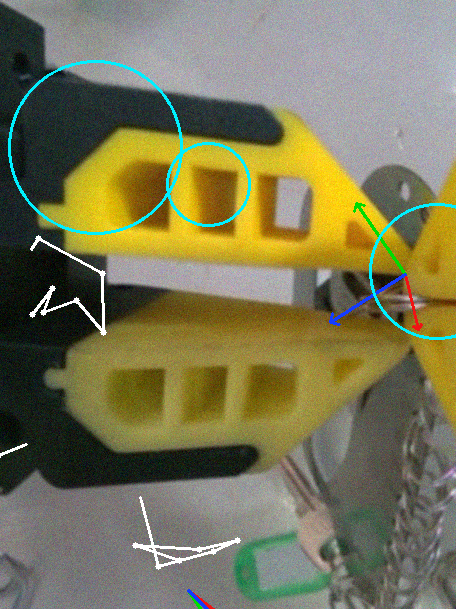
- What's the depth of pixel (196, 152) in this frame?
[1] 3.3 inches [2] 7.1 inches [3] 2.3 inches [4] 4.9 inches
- 1
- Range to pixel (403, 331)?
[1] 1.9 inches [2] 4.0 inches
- 2
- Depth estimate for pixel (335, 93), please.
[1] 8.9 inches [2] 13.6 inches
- 1
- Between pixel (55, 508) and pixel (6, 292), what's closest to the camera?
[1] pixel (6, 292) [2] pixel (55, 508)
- 1
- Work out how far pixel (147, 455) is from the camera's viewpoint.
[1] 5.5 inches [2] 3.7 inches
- 2
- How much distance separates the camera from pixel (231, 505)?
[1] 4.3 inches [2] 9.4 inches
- 2
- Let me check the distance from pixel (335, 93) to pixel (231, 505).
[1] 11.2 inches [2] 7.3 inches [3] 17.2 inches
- 2
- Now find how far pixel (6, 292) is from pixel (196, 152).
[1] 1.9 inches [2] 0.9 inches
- 1
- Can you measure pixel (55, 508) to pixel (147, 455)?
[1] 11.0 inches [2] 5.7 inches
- 1
